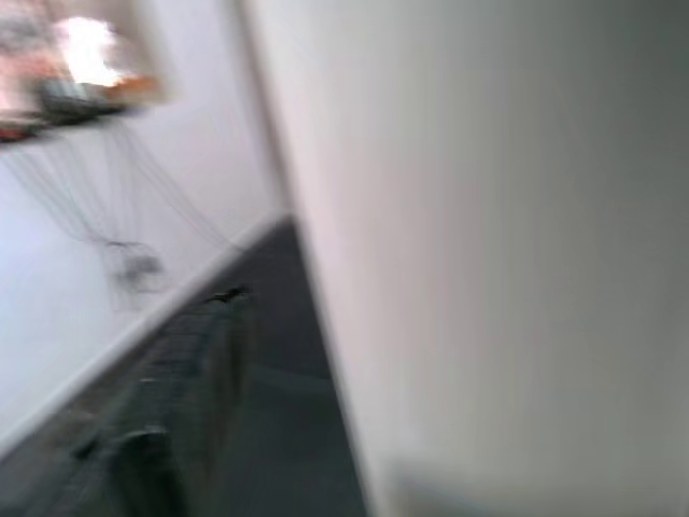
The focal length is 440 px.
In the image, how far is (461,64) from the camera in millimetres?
67

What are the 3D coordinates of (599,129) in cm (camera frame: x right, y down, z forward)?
(3.8, -1.8, 6.4)

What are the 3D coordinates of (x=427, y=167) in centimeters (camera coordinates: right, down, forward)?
(1.5, -1.5, 7.7)

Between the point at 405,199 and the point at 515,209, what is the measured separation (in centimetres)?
1.9

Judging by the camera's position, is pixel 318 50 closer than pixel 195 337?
Yes

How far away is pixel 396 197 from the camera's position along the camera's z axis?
0.081m

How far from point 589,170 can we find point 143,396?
3.03 inches

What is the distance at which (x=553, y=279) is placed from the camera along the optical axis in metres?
0.076

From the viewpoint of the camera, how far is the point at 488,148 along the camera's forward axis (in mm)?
71

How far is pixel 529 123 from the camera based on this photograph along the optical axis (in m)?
0.067

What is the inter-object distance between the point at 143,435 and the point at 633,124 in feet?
0.271

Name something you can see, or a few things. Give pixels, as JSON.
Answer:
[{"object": "white leg", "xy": [484, 248]}]

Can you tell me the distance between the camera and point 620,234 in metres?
0.070

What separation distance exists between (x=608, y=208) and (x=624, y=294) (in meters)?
0.017

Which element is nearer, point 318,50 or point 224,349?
point 318,50

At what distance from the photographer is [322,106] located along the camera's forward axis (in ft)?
0.247

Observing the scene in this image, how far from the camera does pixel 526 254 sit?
0.076 metres
